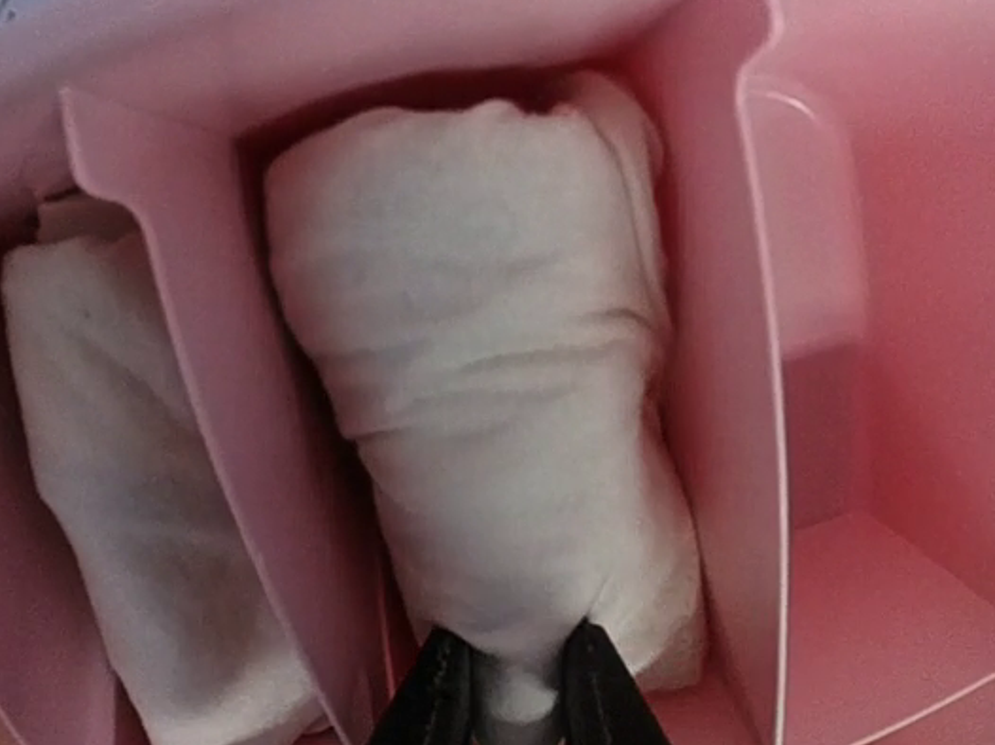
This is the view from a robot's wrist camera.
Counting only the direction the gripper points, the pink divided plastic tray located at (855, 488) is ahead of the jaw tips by 52 millimetres.
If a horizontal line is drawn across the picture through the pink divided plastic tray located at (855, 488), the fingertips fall below it.
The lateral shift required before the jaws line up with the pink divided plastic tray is 86 millimetres to the right.
